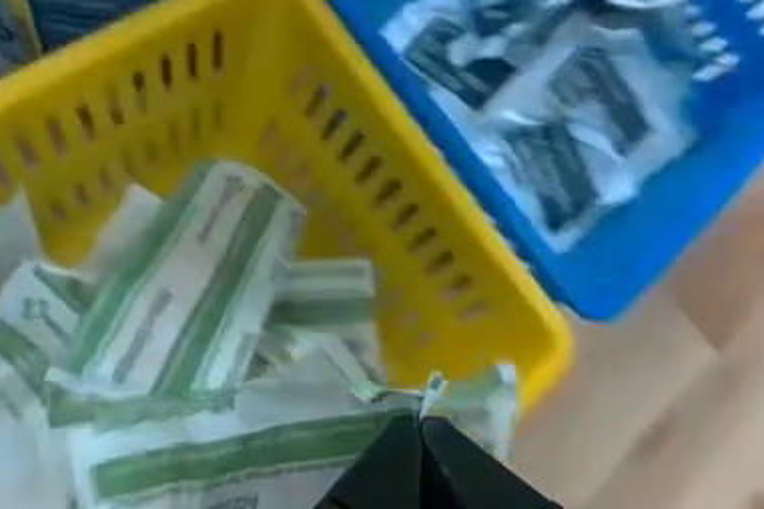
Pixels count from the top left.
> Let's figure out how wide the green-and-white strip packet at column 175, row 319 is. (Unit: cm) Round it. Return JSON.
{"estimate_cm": 3}
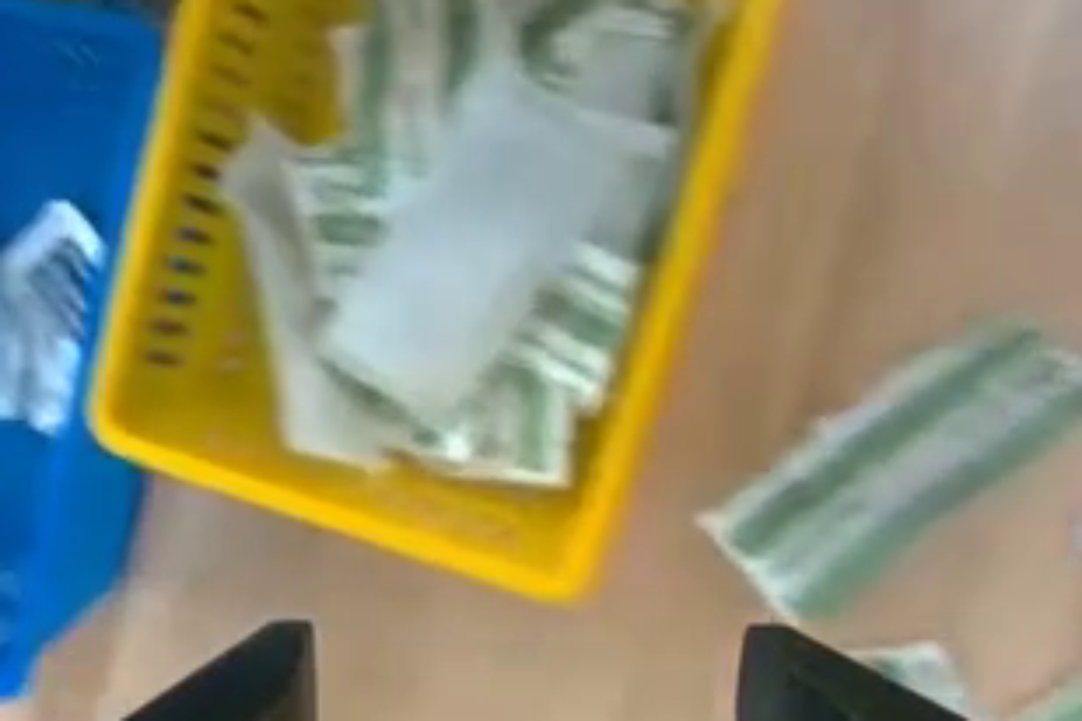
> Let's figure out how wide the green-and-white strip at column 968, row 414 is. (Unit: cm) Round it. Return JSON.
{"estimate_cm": 3}
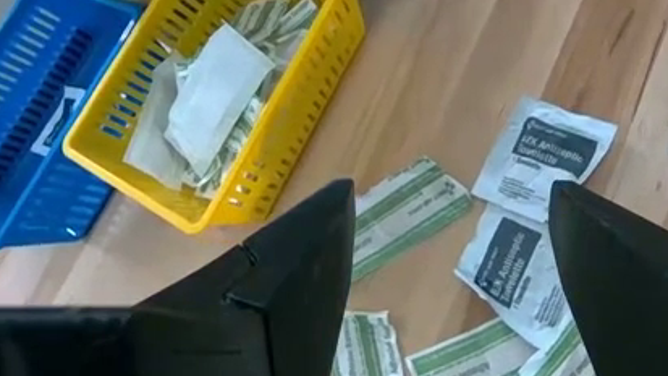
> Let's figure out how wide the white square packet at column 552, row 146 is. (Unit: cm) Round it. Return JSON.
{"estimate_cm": 4}
